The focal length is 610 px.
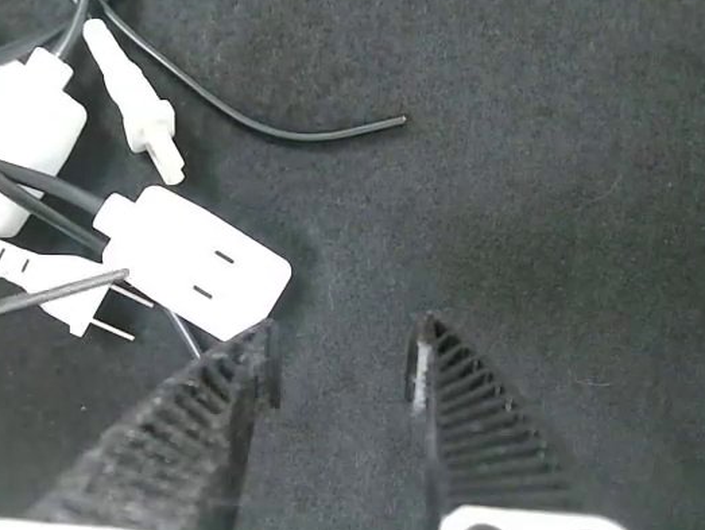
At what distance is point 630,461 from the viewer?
206mm

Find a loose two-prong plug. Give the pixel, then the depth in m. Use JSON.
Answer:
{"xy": [45, 285], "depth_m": 0.176}

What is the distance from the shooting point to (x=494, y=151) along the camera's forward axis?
7.80 inches

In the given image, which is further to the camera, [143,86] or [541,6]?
[541,6]

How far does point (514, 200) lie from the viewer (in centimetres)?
19.9

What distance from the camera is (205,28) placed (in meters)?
0.190

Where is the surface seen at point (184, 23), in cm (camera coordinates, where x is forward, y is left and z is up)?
(18.9, 5.3, 7.5)

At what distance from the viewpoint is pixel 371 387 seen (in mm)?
199

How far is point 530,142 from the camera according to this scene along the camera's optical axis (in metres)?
0.199

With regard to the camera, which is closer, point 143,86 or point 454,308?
point 143,86

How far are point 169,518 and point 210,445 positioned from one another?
0.64 inches

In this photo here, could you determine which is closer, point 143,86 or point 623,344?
point 143,86

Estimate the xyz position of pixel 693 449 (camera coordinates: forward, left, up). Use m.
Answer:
(0.207, -0.111, -0.060)

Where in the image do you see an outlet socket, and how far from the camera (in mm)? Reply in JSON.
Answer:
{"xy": [196, 263], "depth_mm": 174}

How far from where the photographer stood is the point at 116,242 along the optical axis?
0.173m

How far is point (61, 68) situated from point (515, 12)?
0.141 metres

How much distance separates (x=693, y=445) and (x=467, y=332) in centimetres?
8.3

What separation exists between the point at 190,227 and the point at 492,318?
100mm

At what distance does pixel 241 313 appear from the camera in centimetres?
17.6
